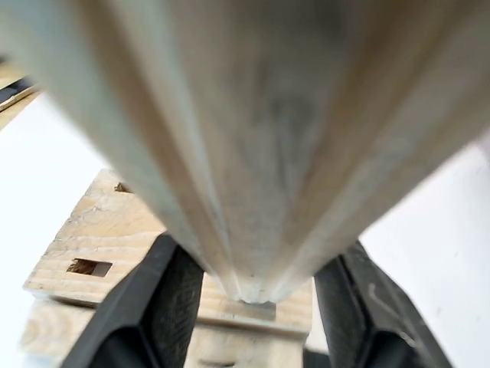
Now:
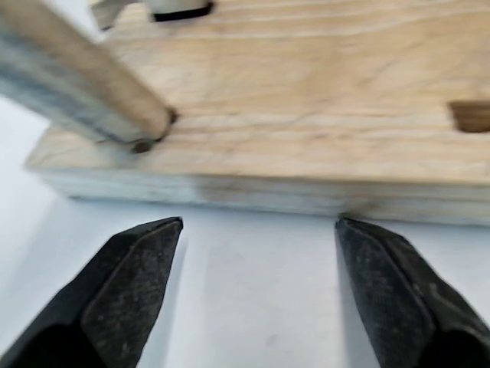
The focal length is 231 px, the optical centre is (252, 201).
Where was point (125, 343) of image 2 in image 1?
on the gripper
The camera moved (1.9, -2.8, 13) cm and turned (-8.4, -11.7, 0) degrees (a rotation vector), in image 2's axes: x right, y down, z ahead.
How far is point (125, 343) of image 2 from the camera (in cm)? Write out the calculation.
Same point in image 1: it moves with the camera, so can't triangulate
Depth by eye ≈ 5.9 cm
